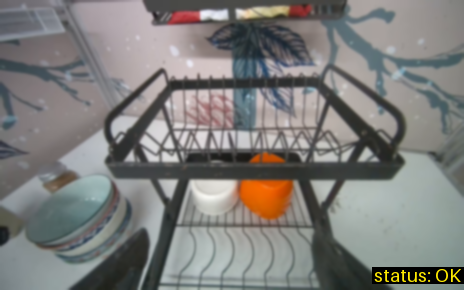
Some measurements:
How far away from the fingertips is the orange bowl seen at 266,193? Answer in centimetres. 21.8
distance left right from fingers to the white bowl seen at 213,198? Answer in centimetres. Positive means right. -3.1
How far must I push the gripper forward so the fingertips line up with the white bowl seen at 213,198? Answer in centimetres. 17.2
